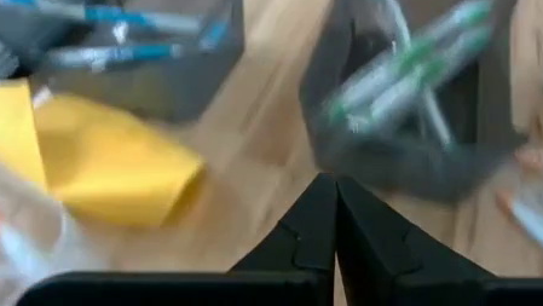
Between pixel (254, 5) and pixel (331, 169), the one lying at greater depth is pixel (254, 5).
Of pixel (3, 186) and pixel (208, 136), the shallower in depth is pixel (3, 186).
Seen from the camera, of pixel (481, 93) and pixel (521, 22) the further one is pixel (521, 22).
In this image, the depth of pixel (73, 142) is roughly 342 mm.
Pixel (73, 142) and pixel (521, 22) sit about 443 mm from each other.
